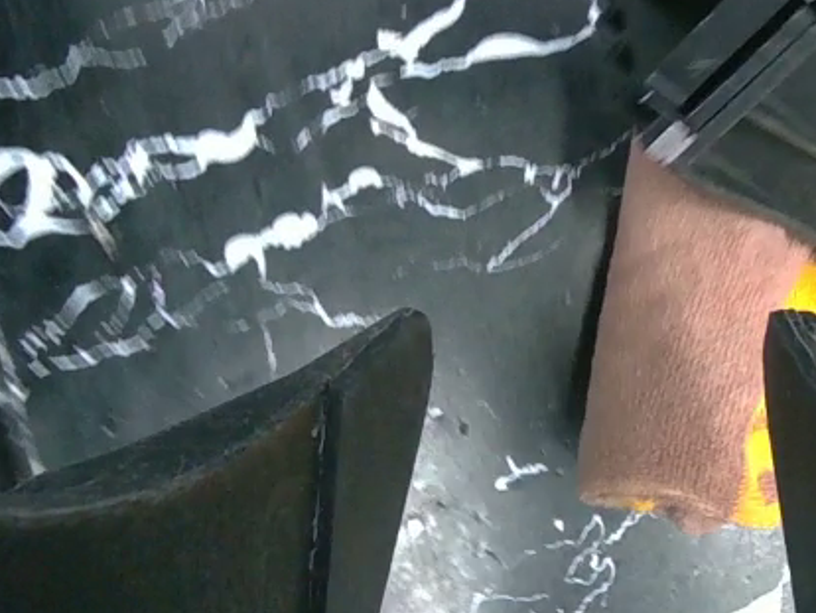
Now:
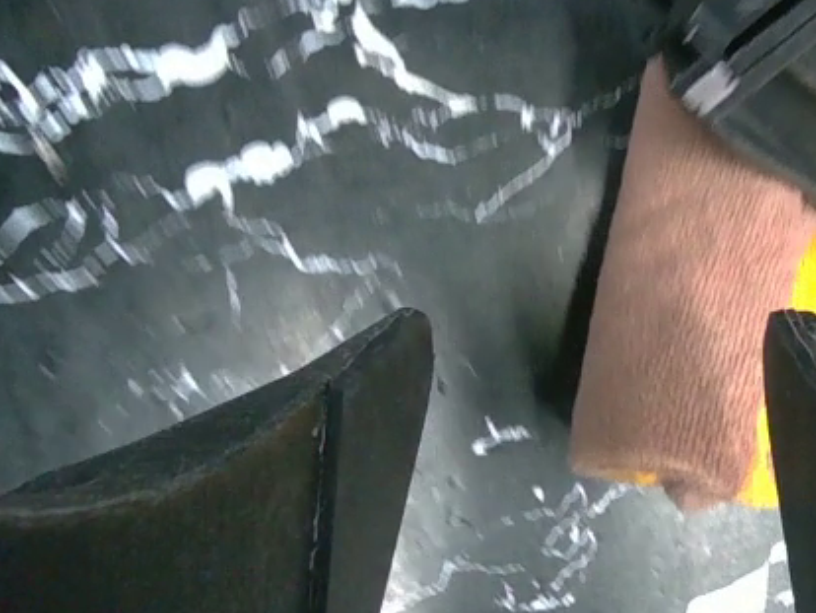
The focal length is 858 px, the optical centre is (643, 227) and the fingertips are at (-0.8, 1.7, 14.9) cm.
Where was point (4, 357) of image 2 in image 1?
[71, 421]
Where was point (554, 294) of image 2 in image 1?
[563, 337]
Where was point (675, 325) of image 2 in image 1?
[665, 361]
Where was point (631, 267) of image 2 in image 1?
[626, 308]
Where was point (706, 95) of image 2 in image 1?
[667, 149]
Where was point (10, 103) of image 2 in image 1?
[69, 191]
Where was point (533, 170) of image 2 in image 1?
[538, 222]
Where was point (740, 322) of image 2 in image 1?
[725, 355]
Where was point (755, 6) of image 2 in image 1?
[706, 66]
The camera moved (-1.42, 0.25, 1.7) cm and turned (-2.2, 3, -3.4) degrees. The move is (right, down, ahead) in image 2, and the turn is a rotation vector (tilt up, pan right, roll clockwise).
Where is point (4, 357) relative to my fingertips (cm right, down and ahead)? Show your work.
Same point in image 1: (71, 421)
Lens distortion: small
Corrected for the turn = (71, 421) rotated by (2.2, -3, 3.4) degrees = (-2, 357)
Disparity in x = -2 - 4 = -6 px, too small to triangulate
Depth by eye ≈ 22.5 cm
Right of the camera ≈ -17.0 cm
Down from the camera ≈ 3.5 cm
From the fingertips = (right, down, depth) - fingertips = (-17.0, 3.5, 22.5) - (-0.8, 1.7, 14.9) = (-16.2, 1.8, 7.6) cm
Between the fingers? no
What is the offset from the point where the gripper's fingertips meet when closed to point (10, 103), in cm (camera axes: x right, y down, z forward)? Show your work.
Same point in image 1: (69, 191)
Lens distortion: too large to triangulate
Depth by eye ≈ 22.9 cm
Right of the camera ≈ -17.1 cm
Down from the camera ≈ -3.4 cm
From the fingertips = (right, down, depth) - fingertips = (-17.1, -3.4, 22.9) - (-0.8, 1.7, 14.9) = (-16.3, -5.1, 8.0) cm
Between the fingers? no
